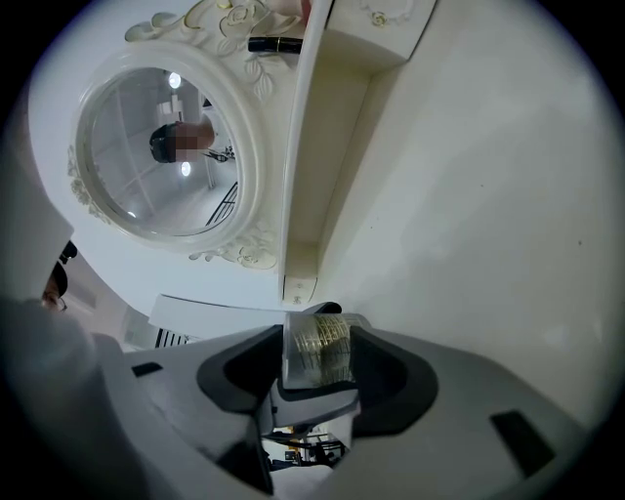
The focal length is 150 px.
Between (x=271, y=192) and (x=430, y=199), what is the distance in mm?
276

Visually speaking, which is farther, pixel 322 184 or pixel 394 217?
pixel 322 184

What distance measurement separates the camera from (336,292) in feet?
0.777

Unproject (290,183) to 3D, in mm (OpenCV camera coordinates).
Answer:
(-27, -79, 160)

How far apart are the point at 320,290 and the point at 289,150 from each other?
0.282 m

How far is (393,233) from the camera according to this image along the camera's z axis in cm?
11.3

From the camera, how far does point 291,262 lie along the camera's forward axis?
358 mm

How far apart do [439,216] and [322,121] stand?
0.724 feet

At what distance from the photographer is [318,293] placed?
0.348 metres

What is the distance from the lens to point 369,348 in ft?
0.230

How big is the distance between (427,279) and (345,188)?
186 millimetres

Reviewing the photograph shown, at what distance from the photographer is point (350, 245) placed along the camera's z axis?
197 mm

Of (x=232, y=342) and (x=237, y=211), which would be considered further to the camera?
(x=237, y=211)

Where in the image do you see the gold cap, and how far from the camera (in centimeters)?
(318, 350), 9.5 centimeters

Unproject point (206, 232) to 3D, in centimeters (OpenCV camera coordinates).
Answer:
(-31.3, -5.3, 37.3)

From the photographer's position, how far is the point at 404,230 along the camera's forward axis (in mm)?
100

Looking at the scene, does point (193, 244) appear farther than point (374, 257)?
Yes

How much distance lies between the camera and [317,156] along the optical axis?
0.752 ft
